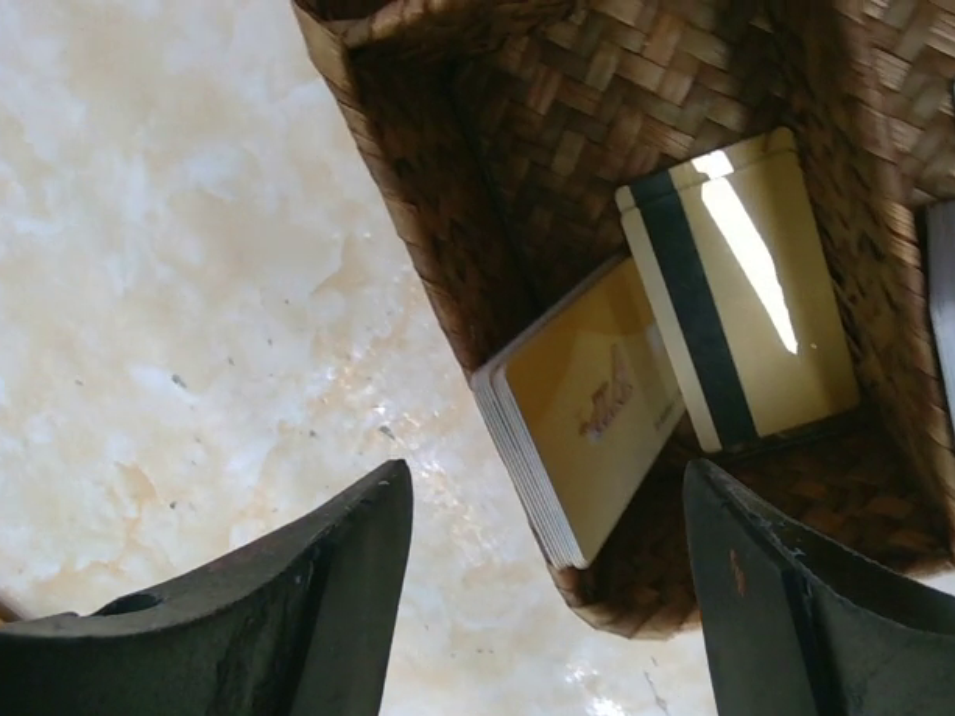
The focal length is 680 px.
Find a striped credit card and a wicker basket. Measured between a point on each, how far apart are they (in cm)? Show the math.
Striped credit card: pixel (714, 214), depth: about 20.1 cm
Wicker basket: pixel (522, 101), depth: about 19.9 cm
Gap across the image: about 6.6 cm
Depth gap = 20.1 - 19.9 = 0.2 cm
Total distance = sqrt(gap across the image^2 + depth gap^2) = sqrt(6.6^2 + 0.2^2) = 6.6 cm
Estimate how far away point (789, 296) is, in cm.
20.7
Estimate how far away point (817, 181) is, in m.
0.184
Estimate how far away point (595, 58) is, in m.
0.192
